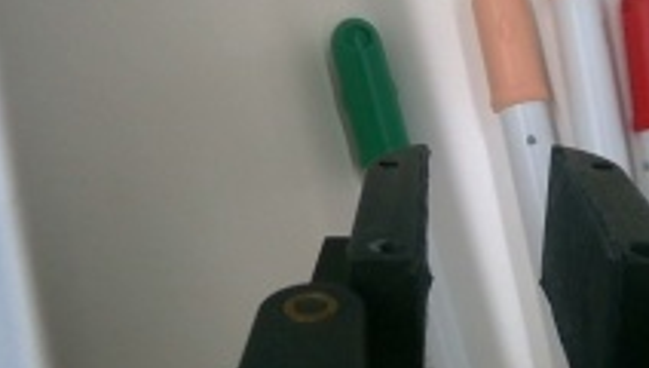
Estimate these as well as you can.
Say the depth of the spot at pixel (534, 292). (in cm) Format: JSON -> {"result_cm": 19.6}
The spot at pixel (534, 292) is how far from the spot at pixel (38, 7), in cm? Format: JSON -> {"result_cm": 15.6}
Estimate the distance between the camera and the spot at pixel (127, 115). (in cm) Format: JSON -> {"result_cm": 10.2}
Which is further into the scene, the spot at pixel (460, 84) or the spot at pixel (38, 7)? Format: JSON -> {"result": "spot at pixel (460, 84)"}
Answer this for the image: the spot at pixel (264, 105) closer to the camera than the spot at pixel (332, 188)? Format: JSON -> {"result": true}
